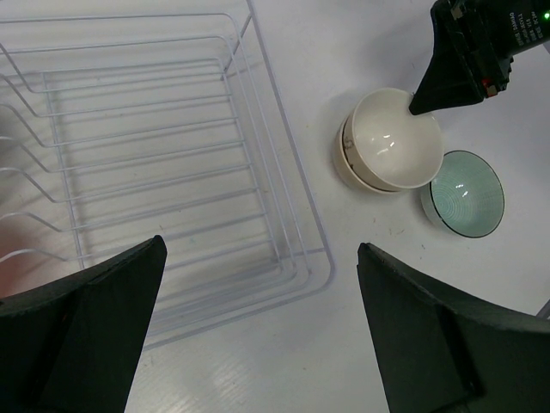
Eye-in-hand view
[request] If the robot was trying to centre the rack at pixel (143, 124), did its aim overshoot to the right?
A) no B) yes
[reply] B)
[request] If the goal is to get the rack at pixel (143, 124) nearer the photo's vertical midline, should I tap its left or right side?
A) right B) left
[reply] B)
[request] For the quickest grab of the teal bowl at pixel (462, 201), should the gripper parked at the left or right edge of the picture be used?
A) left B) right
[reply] B)
